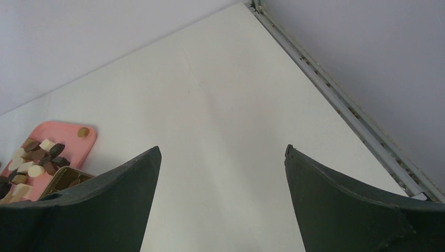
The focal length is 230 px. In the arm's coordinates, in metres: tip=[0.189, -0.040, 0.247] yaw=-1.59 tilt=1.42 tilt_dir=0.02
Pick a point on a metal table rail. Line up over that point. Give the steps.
Metal table rail: pixel (342, 105)
Where the gripper would land: (261, 212)
Offset right in the image ~ 0.177 m
Offset up in the image ~ 0.206 m
Image right, in the arm's axes = (cos(yaw), sin(yaw)) = (cos(-1.59), sin(-1.59)) = (-0.019, -1.000)
Image up, in the arm's axes = (-sin(yaw), cos(yaw)) = (1.000, -0.019)
Move = offset right * image right + offset up * image up = 0.177 * (-0.019, -1.000) + 0.206 * (1.000, -0.019) = (0.203, -0.181) m
Target = tip + move = (0.189, -0.040) + (0.203, -0.181) = (0.392, -0.221) m
Length of the move = sqrt(0.203**2 + (-0.181)**2) = 0.272 m
Lined up before moving (within 0.02 m)? 0.272 >= 0.02, so no
